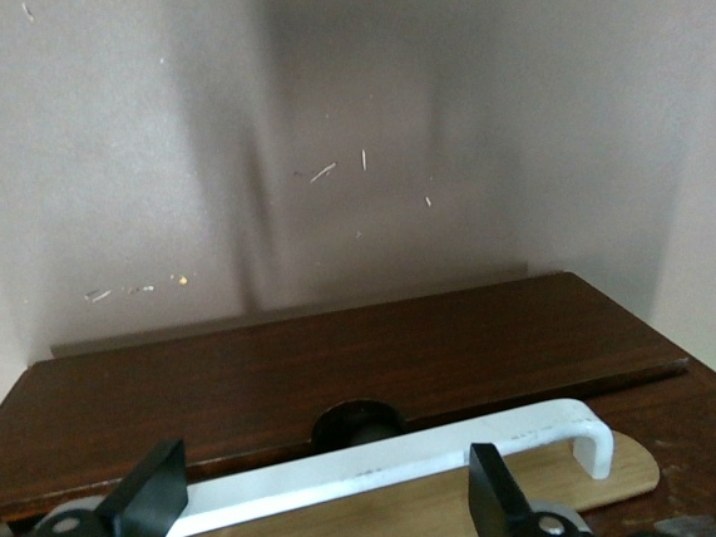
- closest to lens, the spot at pixel x=467, y=232 or the spot at pixel x=316, y=499: spot at pixel x=316, y=499
- camera range to the spot at pixel x=657, y=377 (cm): 21.9
- depth at the spot at pixel x=406, y=31 (cm): 25.1
